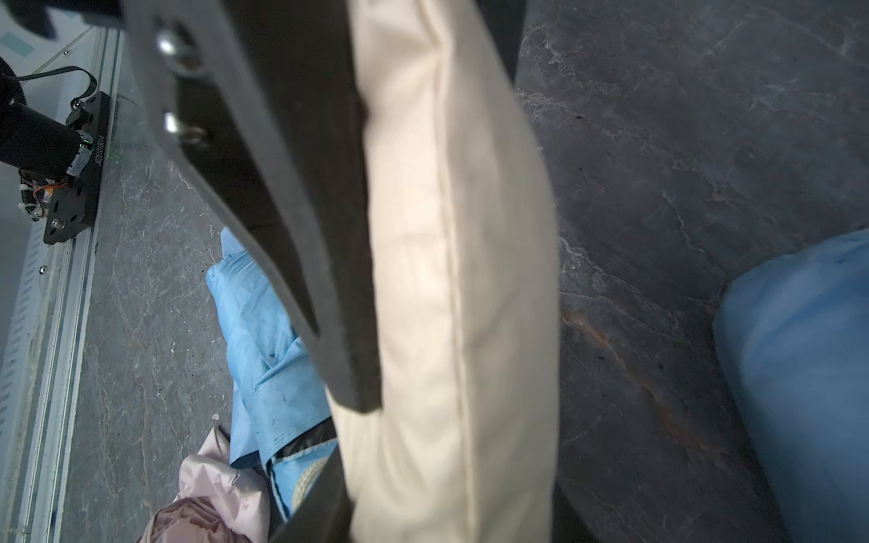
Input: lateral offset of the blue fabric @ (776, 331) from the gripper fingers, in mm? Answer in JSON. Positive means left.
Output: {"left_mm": -127}
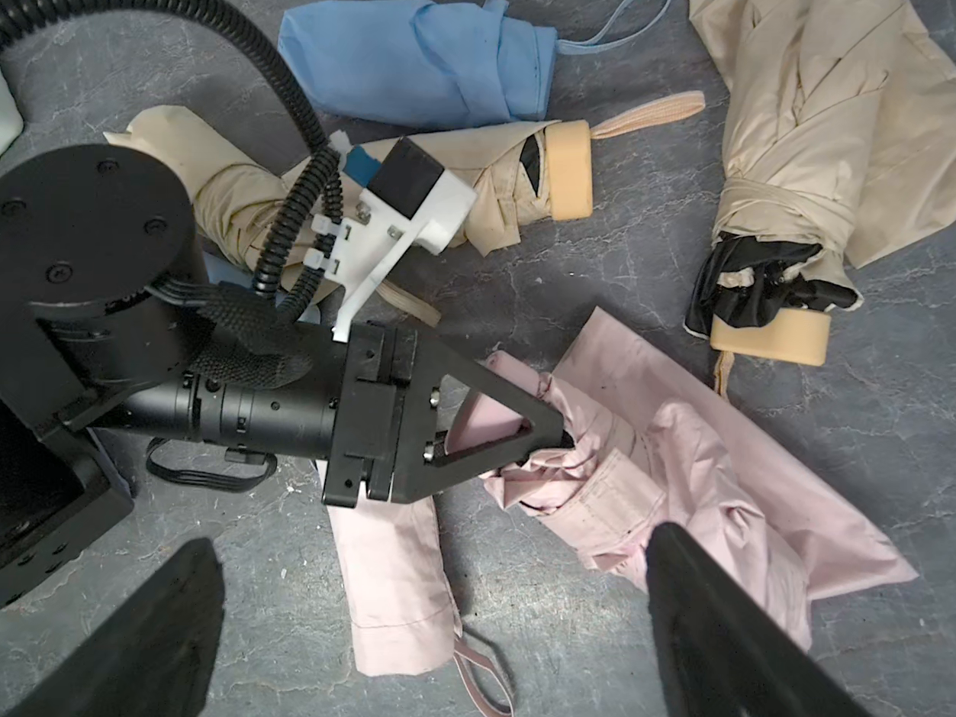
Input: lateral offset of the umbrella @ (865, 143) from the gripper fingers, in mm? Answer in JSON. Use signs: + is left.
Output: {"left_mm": -205}
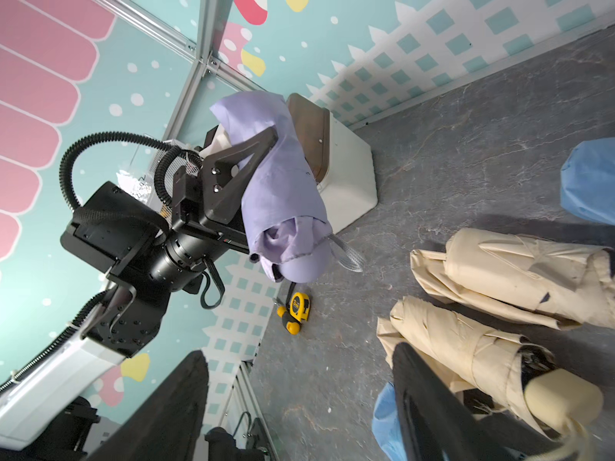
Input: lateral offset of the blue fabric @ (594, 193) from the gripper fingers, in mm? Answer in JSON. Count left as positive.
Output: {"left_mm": -254}
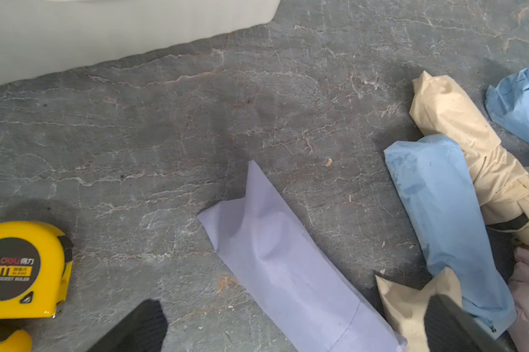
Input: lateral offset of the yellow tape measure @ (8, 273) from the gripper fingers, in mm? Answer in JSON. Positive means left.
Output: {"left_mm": 169}
